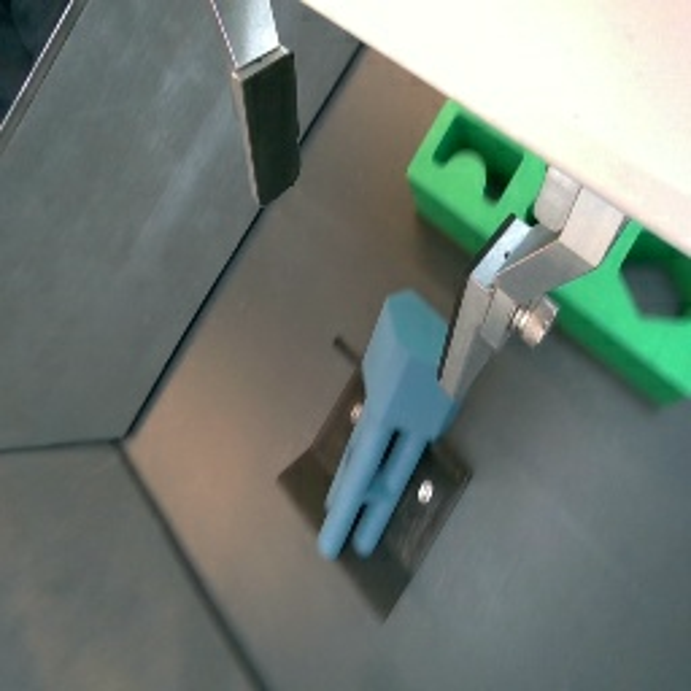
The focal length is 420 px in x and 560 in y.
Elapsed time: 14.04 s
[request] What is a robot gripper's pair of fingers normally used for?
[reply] Grasping and holding objects
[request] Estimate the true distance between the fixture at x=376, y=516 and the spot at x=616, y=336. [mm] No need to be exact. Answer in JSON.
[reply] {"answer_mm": 190}
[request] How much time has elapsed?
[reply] 14.04 seconds
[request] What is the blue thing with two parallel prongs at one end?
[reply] It is a blue, plastic-looking pronged piece sitting over a dark base plate.
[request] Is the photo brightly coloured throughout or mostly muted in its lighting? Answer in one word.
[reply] Muted
